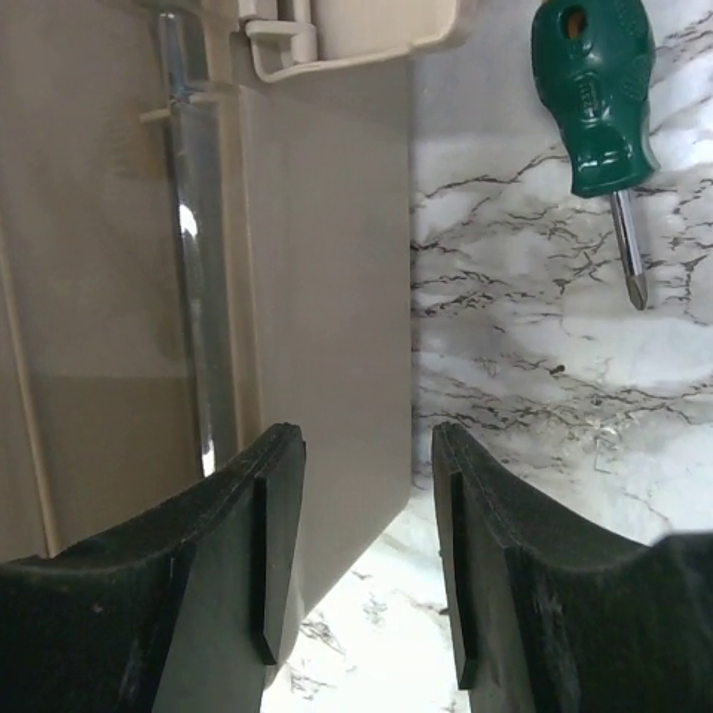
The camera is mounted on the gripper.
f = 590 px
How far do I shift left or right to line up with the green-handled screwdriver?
right by 6.3 centimeters
